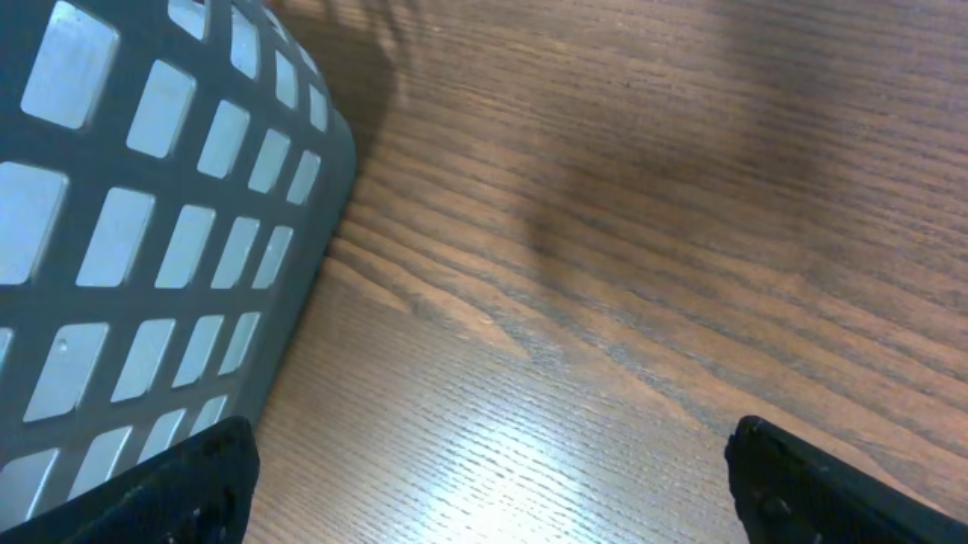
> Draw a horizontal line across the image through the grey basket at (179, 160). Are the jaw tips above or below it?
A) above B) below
B) below
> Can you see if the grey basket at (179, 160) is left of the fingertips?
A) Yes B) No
A) Yes
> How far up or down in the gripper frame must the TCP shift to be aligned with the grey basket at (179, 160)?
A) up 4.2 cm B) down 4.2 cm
A) up 4.2 cm
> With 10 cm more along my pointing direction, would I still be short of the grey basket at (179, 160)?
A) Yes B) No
B) No
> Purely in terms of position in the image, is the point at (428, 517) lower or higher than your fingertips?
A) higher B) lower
B) lower
